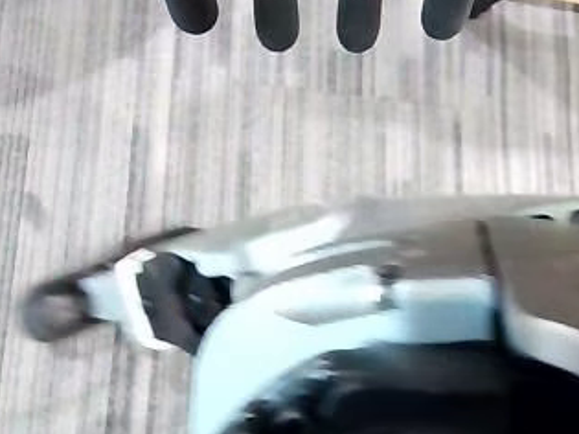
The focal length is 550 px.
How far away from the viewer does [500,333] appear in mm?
98

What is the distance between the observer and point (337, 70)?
674mm

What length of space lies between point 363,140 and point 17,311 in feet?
1.384

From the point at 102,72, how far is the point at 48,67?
0.180ft

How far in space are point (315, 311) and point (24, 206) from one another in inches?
22.59

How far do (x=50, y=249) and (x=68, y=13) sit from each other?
0.853ft

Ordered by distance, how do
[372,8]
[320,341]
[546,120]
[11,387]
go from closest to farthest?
1. [320,341]
2. [372,8]
3. [11,387]
4. [546,120]

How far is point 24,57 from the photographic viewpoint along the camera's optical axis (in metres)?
0.619

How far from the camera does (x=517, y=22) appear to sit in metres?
0.727

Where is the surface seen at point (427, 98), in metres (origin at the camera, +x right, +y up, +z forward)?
(0.178, 0.153, 0.694)

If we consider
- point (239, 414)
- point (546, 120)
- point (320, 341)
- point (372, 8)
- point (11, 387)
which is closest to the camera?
point (239, 414)

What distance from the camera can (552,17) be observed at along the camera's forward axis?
0.737 m

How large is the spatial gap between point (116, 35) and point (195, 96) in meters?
0.110

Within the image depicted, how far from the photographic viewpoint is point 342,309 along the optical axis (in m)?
0.114

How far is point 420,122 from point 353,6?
550mm

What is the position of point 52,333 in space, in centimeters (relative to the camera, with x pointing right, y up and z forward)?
(-24.0, -11.7, 60.0)

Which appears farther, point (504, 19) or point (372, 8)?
point (504, 19)

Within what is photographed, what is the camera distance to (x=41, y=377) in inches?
24.13

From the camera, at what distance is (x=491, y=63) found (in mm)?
714

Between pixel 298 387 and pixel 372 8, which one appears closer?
pixel 298 387

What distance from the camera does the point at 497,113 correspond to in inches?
27.96

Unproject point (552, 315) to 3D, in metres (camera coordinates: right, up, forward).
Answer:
(0.045, -0.017, 0.093)

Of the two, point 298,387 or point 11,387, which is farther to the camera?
point 11,387
